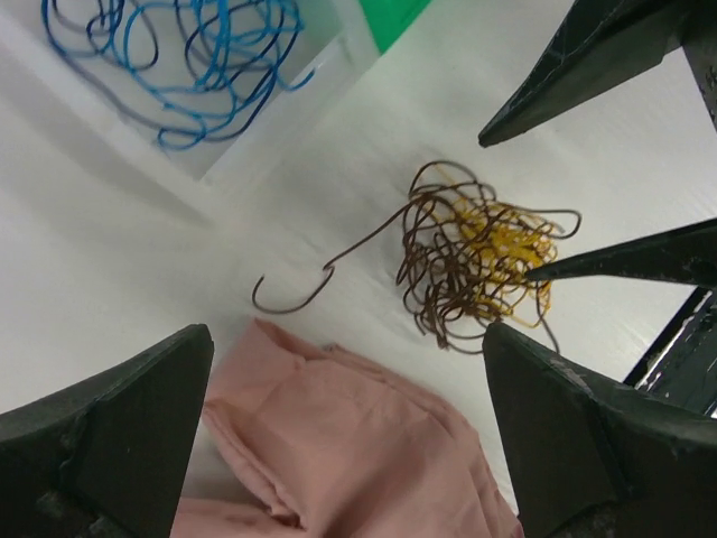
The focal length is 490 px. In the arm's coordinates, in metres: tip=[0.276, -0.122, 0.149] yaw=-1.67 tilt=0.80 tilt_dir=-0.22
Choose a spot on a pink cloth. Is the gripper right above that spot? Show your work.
Pink cloth: pixel (353, 451)
Spot straight below the gripper: (319, 280)
Error right in the image ≈ 0.018 m
Error up in the image ≈ -0.104 m
Image right, in the arm's axes = (cos(yaw), sin(yaw)) = (cos(-1.67), sin(-1.67)) = (-0.099, -0.995)
Image up, in the arm's axes = (-sin(yaw), cos(yaw)) = (0.995, -0.099)
Move = error right × image right + error up × image up = 0.018 × (-0.099, -0.995) + (-0.104) × (0.995, -0.099) = (-0.105, -0.008) m
Goal = tip + move = (0.276, -0.122) + (-0.105, -0.008) = (0.171, -0.130) m
Distance to move = √((-0.105)² + (-0.008)²) = 0.105 m
Lined up (within 0.02 m)? 0.105 ≥ 0.02, so no
